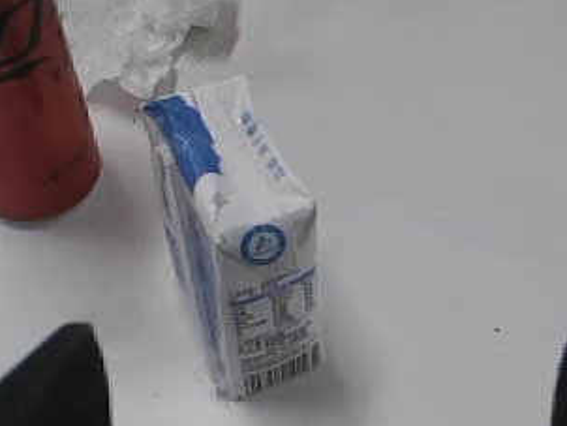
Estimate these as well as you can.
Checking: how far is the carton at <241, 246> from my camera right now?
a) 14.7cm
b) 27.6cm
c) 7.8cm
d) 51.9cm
b
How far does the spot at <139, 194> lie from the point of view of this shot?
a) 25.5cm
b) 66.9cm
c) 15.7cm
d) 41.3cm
d
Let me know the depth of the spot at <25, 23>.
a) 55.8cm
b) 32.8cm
b
